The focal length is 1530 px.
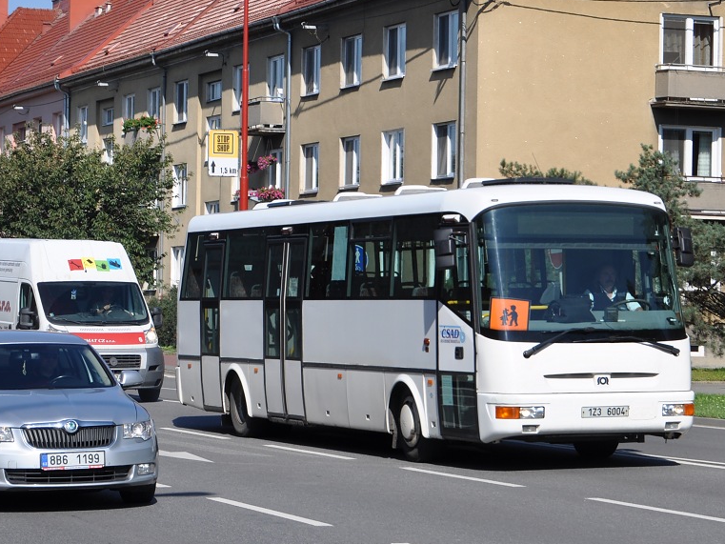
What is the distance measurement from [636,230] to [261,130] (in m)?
31.9

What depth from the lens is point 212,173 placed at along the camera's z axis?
36831 mm

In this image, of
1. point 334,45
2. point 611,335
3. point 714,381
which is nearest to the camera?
point 611,335

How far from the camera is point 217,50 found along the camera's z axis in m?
50.6

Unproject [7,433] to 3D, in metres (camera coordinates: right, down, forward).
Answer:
(-2.62, 1.19, 11.37)

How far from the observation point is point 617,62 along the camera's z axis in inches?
1523

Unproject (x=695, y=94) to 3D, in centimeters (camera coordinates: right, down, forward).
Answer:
(851, -452, 3887)

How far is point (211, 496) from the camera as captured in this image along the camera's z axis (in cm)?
1277

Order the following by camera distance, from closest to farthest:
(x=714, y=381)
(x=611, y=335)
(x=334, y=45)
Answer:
(x=611, y=335), (x=714, y=381), (x=334, y=45)

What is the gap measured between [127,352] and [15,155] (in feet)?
68.0

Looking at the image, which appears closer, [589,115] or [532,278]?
[532,278]

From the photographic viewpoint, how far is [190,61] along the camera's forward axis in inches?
2075

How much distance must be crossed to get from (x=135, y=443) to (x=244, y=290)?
26.8 feet

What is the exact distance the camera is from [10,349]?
12.8m

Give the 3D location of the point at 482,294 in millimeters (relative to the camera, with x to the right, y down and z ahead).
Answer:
(1168, 223, 14877)

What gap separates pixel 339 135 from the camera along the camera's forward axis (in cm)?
4397

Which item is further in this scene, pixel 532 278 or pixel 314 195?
pixel 314 195

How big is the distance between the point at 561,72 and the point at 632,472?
24547mm

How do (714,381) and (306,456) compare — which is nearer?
(306,456)

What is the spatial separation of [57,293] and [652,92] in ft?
61.4

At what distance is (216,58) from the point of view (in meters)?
50.6

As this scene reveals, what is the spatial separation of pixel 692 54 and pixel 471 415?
2667 centimetres

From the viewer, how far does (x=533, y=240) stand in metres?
15.0
